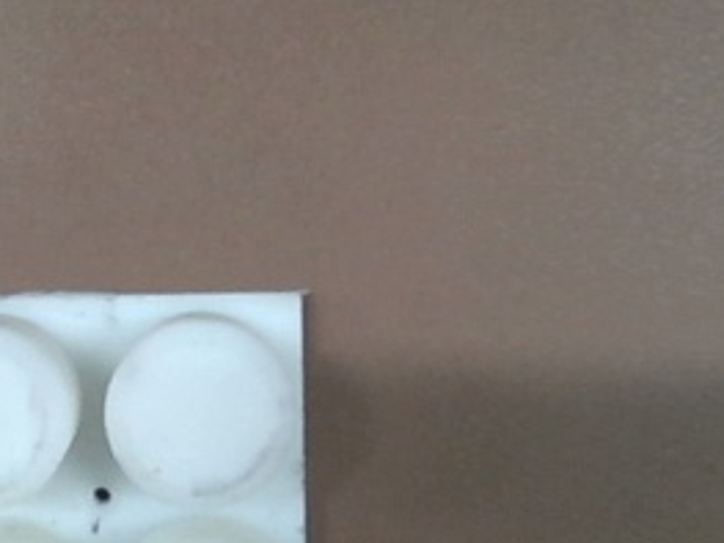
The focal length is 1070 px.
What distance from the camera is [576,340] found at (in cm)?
18.0

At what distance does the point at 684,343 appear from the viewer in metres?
0.182

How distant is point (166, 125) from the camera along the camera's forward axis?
16.8 cm

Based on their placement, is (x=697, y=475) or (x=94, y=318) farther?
(x=697, y=475)

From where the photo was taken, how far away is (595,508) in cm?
18.1

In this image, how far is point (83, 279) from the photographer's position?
0.549 ft

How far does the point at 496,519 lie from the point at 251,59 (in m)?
0.084

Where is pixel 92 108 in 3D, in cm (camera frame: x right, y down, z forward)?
(-4.3, -2.6, 16.6)

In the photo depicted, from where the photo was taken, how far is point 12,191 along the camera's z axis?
0.165 metres

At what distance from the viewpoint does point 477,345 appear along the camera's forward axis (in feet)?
0.582

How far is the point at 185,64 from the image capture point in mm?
168

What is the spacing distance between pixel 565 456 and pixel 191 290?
66 mm

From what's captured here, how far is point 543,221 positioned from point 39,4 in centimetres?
8.8

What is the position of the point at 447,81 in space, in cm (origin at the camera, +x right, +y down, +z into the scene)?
(1.3, -3.1, 17.5)

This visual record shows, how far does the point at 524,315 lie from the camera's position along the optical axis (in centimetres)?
17.8

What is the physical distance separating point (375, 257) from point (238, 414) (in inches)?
1.48

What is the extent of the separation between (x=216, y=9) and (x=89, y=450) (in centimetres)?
7.3

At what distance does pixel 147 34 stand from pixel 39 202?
0.105 ft

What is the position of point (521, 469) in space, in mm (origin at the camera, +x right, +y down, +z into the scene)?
(25, 32, 179)
